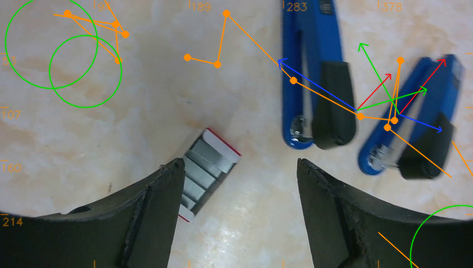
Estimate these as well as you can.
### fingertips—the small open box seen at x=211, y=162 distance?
Approximately 2.4 inches.

